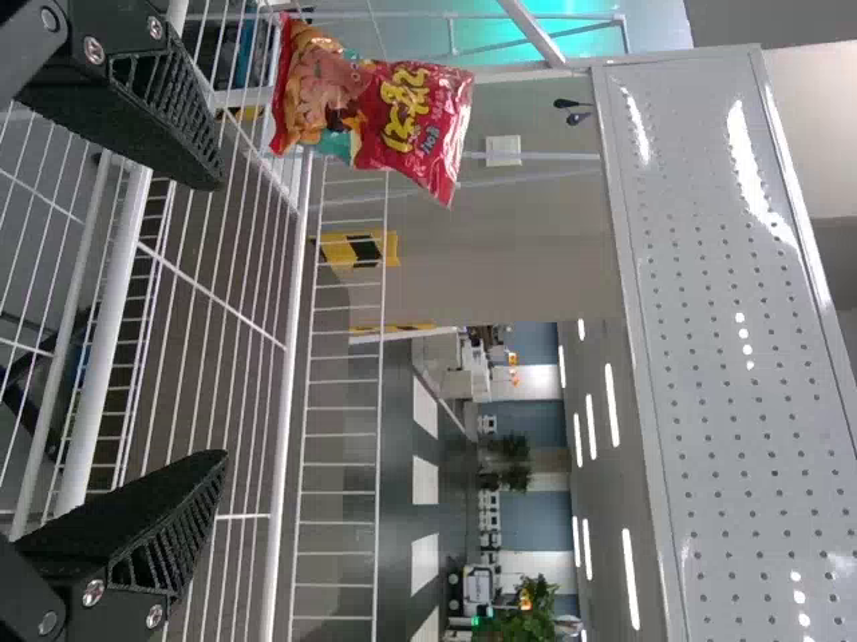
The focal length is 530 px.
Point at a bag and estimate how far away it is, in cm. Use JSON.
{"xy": [371, 109], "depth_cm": 54.4}
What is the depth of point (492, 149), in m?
1.804
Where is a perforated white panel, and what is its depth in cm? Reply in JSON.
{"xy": [737, 336], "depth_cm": 49.7}
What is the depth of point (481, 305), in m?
2.183
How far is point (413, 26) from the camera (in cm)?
211.1
